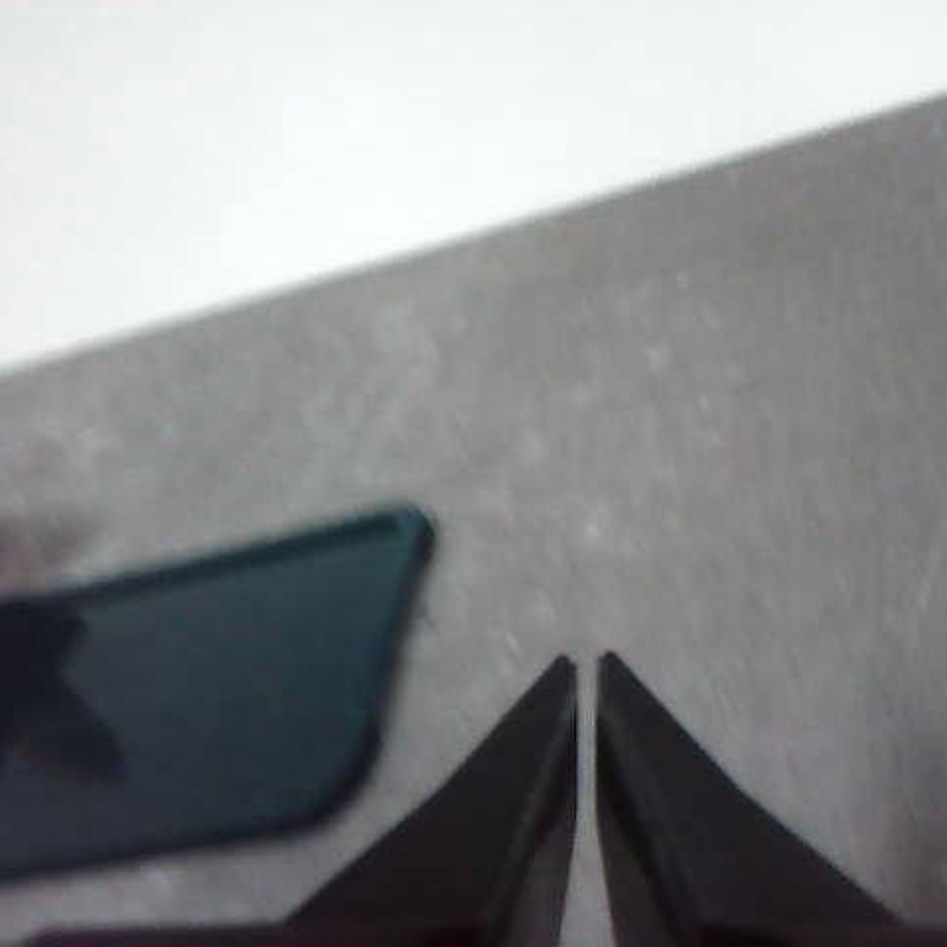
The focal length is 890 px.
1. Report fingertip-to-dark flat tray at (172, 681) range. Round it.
About 0.30m straight-line.
